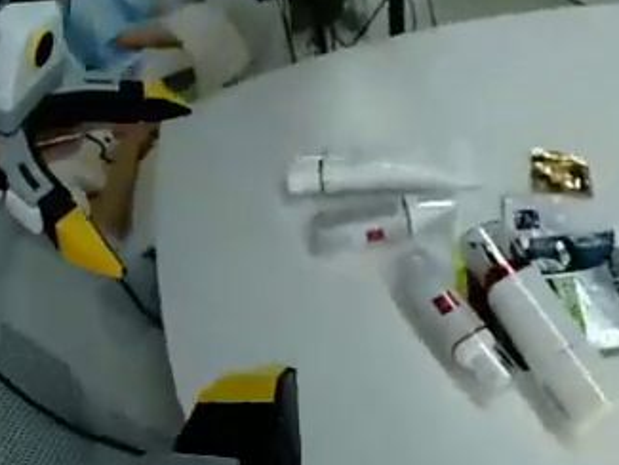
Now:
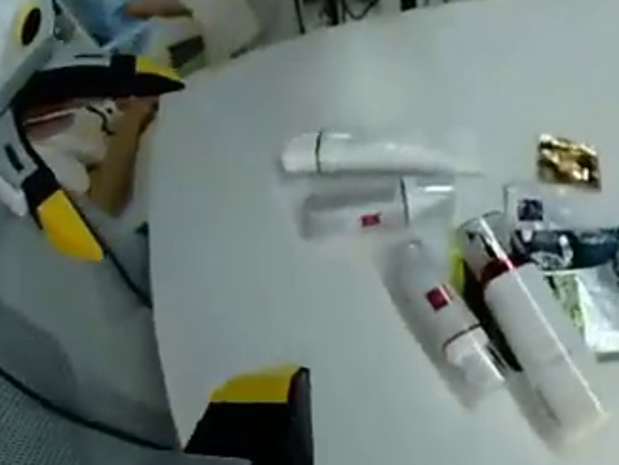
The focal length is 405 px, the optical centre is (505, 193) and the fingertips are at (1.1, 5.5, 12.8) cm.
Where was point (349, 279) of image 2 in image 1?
[356, 291]
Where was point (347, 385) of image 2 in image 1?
[359, 391]
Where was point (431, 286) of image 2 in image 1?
[437, 293]
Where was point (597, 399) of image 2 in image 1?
[600, 390]
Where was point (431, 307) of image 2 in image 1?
[438, 313]
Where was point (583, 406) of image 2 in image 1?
[588, 398]
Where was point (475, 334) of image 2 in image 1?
[481, 335]
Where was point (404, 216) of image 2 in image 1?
[407, 229]
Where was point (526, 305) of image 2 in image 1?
[528, 307]
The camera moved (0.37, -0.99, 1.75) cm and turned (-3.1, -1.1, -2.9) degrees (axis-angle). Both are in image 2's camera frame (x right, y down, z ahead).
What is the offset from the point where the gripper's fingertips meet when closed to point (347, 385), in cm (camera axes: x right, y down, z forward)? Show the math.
Same point in image 1: (359, 391)
Lens distortion: large, but it has little effect on this depth
Corrected for the turn = (359, 391) rotated by (3.1, 1.1, 2.9) degrees = (362, 356)
Parallax in y = 356 - 385 = -29 px
Pixels from centre = 356 - 193 = 163 px
Depth = (focal length * move down - pixels from centre * move ahead) / parallax = (405 * (-0.99) - 163 * 1.75) / (-29) = (-400.95 - 285.25) / (-29) = -686.2 / (-29) = 23.7 cm
Right of the camera ~ -10.7 cm
Down from the camera ~ 13.0 cm
From the fingertips = (right, down, depth) - fingertips = (-10.7, 13.0, 23.7) - (1.1, 5.5, 12.8) = (-11.8, 7.5, 10.9) cm
Between the fingers? no
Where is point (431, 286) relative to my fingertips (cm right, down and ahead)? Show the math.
Same point in image 1: (437, 293)
Lens distortion: small
Corrected for the turn = (437, 293) rotated by (3.1, 1.1, 2.9) degrees = (441, 266)
Parallax in y = 266 - 286 = -20 px
Pixels from centre = 266 - 193 = 73 px
Depth = (focal length * move down - pixels from centre * move ahead) / parallax = (405 * (-0.99) - 73 * 1.75) / (-20) = (-400.95 - 127.75) / (-20) = -528.7 / (-20) = 26.4 cm
Right of the camera ~ -5.0 cm
Down from the camera ~ 6.3 cm
From the fingertips = (right, down, depth) - fingertips = (-5.0, 6.3, 26.4) - (1.1, 5.5, 12.8) = (-6.1, 0.8, 13.6) cm
Between the fingers? no
